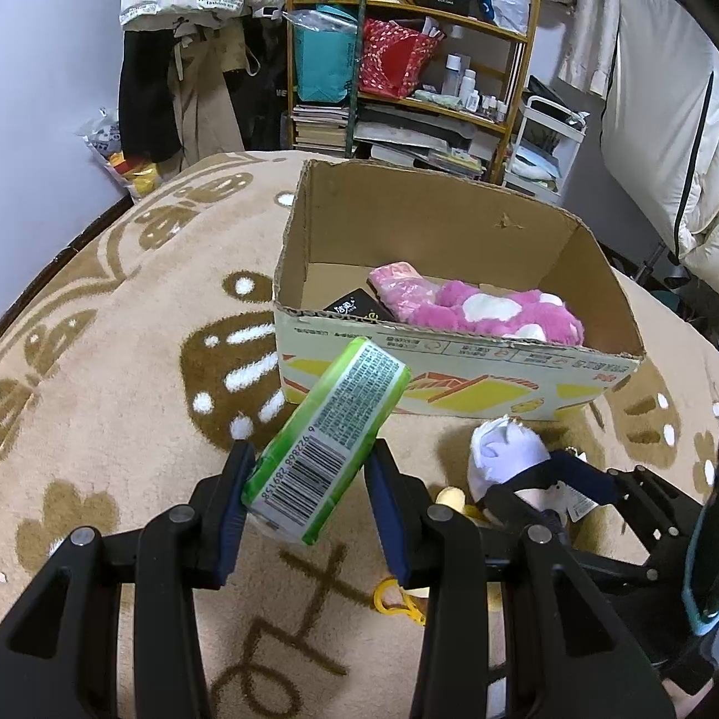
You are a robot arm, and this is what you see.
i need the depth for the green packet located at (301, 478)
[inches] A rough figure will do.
4 inches

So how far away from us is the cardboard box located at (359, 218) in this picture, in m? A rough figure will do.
0.26 meters

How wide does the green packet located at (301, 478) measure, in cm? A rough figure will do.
3 centimeters

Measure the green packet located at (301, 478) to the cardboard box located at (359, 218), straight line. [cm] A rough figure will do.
22 centimeters

